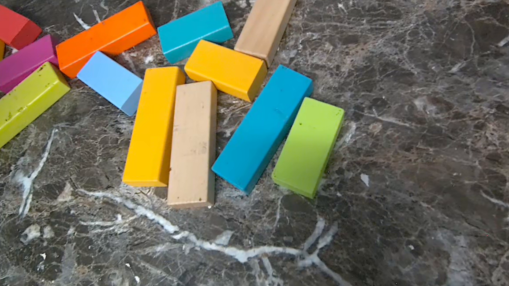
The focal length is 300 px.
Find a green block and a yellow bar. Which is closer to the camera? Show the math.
Green block: at (302, 161), depth ≈ 19.7 cm
Yellow bar: at (149, 152), depth ≈ 22.0 cm
Comparison: 19.7 < 22.0
Closer: green block
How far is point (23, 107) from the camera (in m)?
0.258
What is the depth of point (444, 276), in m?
0.175
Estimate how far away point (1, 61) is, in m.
0.283
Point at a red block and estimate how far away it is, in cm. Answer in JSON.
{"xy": [5, 24], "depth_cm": 30.0}
